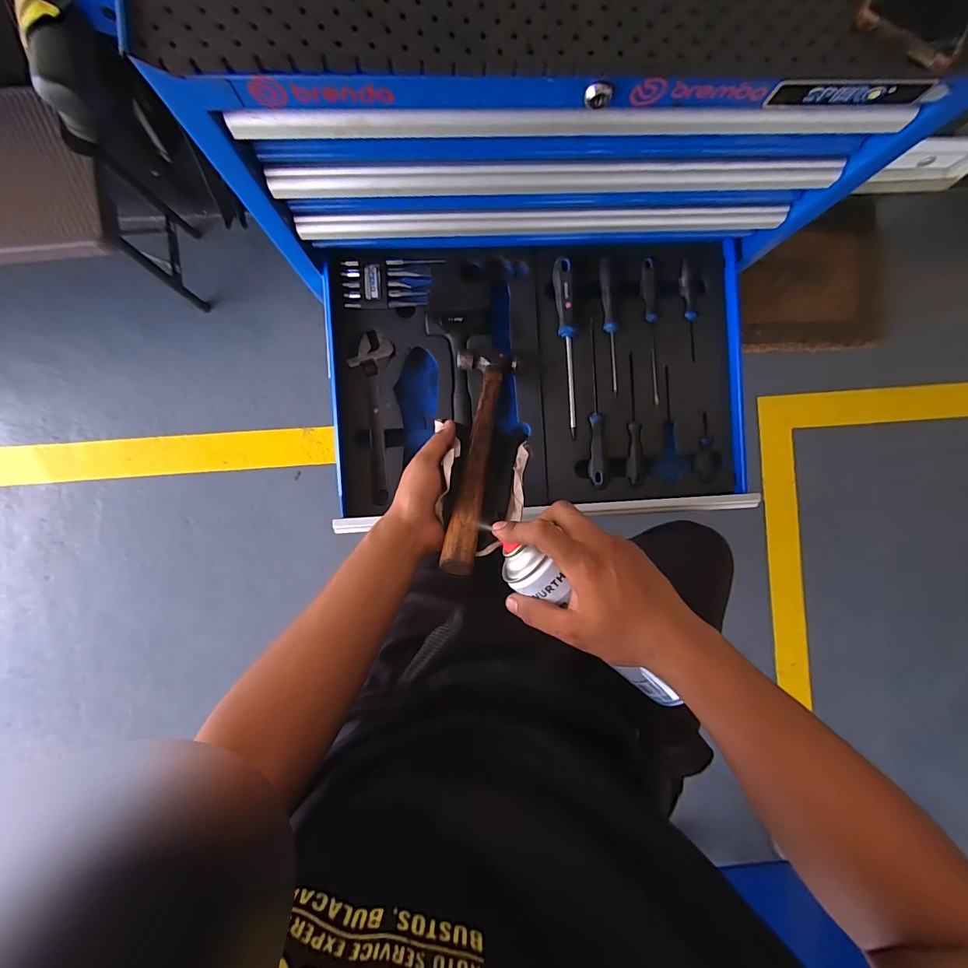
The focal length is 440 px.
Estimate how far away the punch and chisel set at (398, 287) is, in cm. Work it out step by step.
Edge pixels: (340, 262), (444, 262)
Actual size ~ 15.0 cm
Size in the image = 444 - 340 = 104 px
Depth = focal length * actual size / size in the image = 440 * 15.0 / 104 = 63.5 cm
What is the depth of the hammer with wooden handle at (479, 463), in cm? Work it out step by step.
Edge pixels: (486, 354), (465, 576)
Actual size ~ 25.9 cm
Size in the image = sqrt((486 - 465)**2 + (576 - 354)**2) = 223 px
Depth = focal length * actual size / size in the image = 440 * 25.9 / 223 = 51.1 cm
